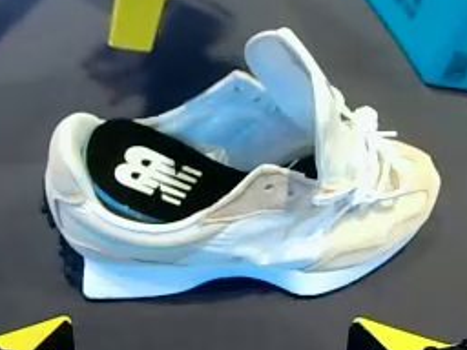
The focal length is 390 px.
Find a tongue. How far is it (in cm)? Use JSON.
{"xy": [280, 57], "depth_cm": 18.2}
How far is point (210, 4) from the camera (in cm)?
49.5
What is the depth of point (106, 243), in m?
0.205
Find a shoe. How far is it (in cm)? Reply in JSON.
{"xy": [267, 183], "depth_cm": 18.6}
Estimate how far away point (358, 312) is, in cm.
25.7
